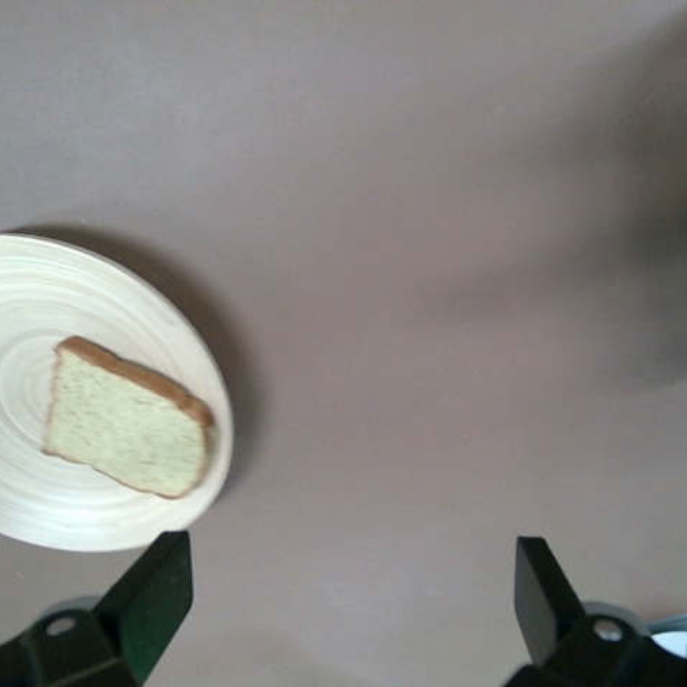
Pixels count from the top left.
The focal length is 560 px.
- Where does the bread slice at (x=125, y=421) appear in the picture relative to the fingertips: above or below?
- above
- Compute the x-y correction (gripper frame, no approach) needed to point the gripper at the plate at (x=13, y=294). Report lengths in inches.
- left: 11 in and up: 3 in
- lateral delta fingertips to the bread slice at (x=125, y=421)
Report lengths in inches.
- left: 8 in
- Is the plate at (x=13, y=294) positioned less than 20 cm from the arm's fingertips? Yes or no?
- no
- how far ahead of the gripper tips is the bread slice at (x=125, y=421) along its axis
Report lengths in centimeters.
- 29 cm
